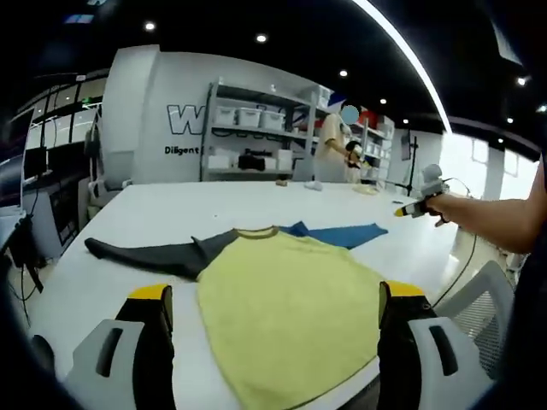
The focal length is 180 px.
the spot at pixel (182, 152) depth estimate: 7.5 feet
3D dist the spot at pixel (182, 129) to the spot at pixel (226, 84): 3.1 feet
depth at the spot at pixel (392, 195): 4.8 feet
farther from viewpoint the spot at pixel (226, 84) vs the spot at pixel (279, 100): the spot at pixel (279, 100)
3D distance between the spot at pixel (161, 83) and the spot at pixel (408, 201): 11.0 feet
camera range to the spot at pixel (408, 201): 4.3 feet
